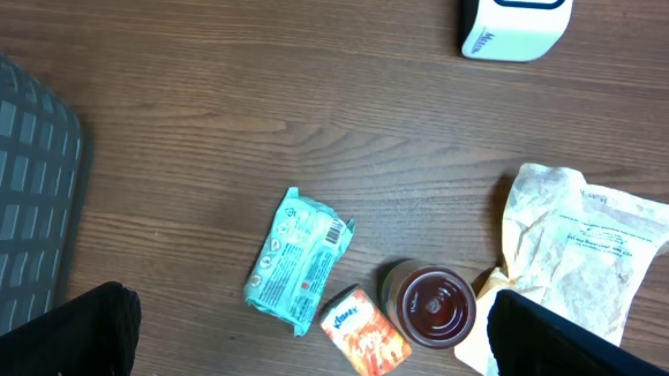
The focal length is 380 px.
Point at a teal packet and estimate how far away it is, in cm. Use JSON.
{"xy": [310, 235], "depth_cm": 36.6}
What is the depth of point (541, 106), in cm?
40.7
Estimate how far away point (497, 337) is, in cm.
9.2
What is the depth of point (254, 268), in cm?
35.7
